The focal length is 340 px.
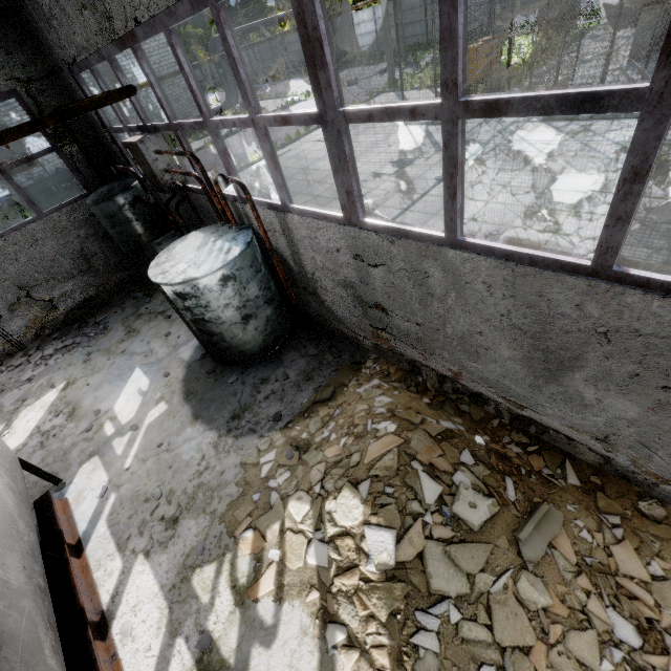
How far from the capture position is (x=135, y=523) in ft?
16.5

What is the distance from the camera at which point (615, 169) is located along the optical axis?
870cm

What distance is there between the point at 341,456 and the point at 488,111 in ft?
12.6

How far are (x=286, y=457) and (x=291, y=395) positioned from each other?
1167mm

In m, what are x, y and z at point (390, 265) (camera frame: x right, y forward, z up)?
(0.70, 4.28, 0.89)

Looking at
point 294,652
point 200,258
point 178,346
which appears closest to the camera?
point 294,652

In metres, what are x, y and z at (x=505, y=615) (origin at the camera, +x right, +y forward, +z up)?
(1.61, 3.18, -2.65)

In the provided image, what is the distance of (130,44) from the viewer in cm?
520

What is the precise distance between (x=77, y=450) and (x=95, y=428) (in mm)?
468

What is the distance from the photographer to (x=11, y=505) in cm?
380

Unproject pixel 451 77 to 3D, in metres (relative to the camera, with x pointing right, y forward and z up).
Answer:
(0.86, 2.49, 1.92)

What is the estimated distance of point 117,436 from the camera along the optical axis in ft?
20.8

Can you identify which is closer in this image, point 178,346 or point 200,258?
point 200,258

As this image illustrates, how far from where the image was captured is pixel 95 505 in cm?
540

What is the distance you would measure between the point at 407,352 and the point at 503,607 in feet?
10.5

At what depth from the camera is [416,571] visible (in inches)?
130

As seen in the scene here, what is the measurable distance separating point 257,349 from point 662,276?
19.1 ft

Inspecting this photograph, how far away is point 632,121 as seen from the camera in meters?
10.4

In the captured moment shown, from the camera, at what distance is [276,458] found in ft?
17.0

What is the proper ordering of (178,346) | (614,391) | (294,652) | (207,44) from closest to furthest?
(614,391) < (294,652) < (178,346) < (207,44)

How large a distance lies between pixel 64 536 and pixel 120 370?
3668 mm

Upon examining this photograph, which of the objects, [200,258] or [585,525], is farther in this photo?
[200,258]
